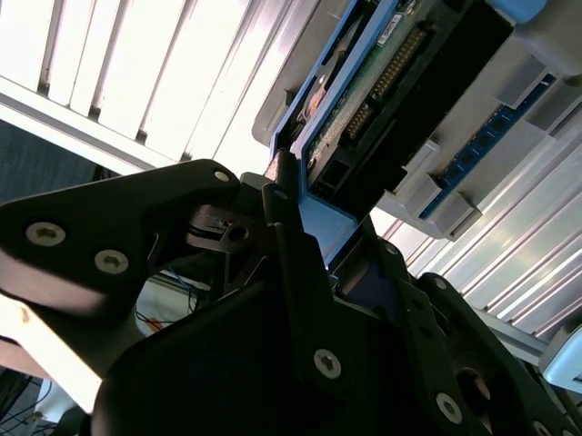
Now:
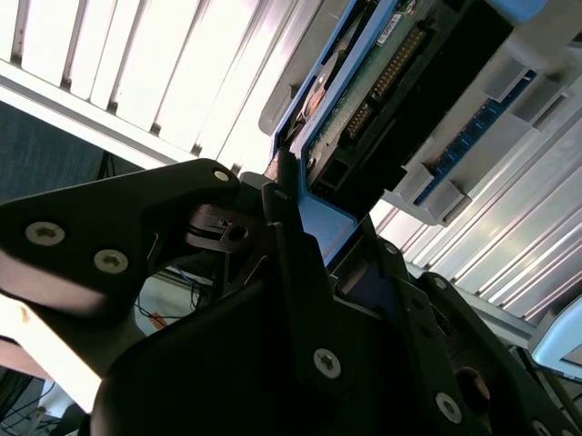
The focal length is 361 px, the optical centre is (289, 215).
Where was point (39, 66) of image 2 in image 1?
[14, 71]
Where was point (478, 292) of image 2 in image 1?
[486, 308]
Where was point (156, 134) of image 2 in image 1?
[142, 143]
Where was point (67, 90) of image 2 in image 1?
[45, 95]
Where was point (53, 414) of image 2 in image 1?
[49, 419]
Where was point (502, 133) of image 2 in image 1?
[515, 141]
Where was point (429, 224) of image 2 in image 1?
[435, 238]
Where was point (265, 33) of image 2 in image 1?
[259, 33]
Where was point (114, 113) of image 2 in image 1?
[96, 120]
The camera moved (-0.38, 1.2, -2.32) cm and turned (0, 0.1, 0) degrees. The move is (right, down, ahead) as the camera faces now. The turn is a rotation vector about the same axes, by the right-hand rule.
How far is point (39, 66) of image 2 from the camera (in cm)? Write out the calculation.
Same point in image 1: (14, 71)
Lens distortion: small
Without the rotation = (14, 71) rotated by (0, -0.1, 0) degrees = (13, 71)
Shift in x = 13 − 39 = -26 px
Pixels from centre = 13 − 289 = -276 px
Depth = (focal length × move right − pixels from centre × move ahead) ÷ shift = (361 × (-0.38) − (-276) × (-2.32)) ÷ (-26) = (-137.18 − 640.32) ÷ (-26) = -777.5 ÷ (-26) = 29.9 cm
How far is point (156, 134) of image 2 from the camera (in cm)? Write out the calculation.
Same point in image 1: (142, 143)
Lens distortion: small
Without the rotation = (142, 143) rotated by (0, -0.1, 0) degrees = (141, 143)
Shift in x = 141 − 156 = -15 px
Pixels from centre = 141 − 289 = -148 px
Depth = (focal length × move right − pixels from centre × move ahead) ÷ shift = (361 × (-0.38) − (-148) × (-2.32)) ÷ (-15) = (-137.18 − 343.36) ÷ (-15) = -480.54 ÷ (-15) = 32.0 cm
